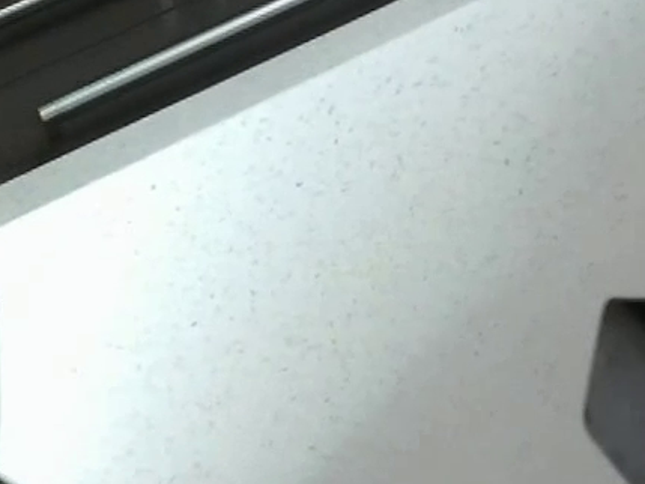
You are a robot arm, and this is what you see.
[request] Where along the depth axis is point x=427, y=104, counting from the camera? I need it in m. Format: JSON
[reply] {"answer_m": 0.65}
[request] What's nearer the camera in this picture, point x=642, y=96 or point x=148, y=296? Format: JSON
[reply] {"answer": "point x=148, y=296"}
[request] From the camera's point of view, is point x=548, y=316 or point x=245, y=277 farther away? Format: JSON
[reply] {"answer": "point x=548, y=316"}
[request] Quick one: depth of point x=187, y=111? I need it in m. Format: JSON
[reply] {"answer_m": 0.60}
